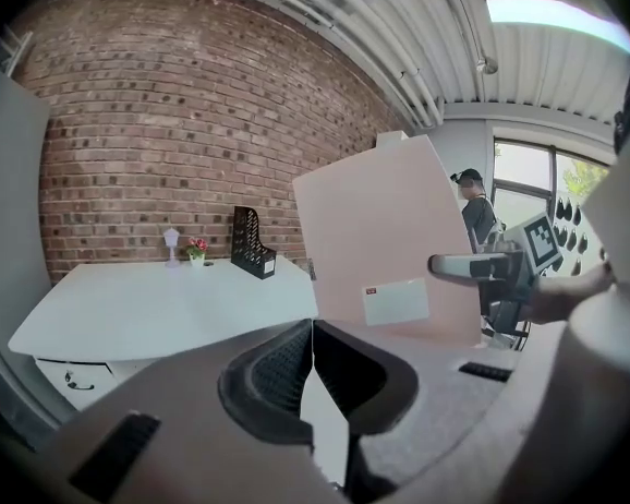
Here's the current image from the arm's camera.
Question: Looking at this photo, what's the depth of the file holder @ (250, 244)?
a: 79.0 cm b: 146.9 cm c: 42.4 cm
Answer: a

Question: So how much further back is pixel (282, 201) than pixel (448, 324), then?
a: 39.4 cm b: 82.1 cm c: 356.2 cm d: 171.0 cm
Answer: b

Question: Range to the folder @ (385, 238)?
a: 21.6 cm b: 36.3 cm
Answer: a

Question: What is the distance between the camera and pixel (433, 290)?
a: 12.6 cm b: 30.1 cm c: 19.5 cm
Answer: c

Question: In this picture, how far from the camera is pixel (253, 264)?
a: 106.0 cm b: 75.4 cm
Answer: b

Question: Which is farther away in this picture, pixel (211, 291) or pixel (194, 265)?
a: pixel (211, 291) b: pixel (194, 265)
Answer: b

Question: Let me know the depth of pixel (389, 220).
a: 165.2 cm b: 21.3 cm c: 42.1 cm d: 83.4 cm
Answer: b

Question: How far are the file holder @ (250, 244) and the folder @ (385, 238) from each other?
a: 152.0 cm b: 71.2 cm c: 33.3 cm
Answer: b

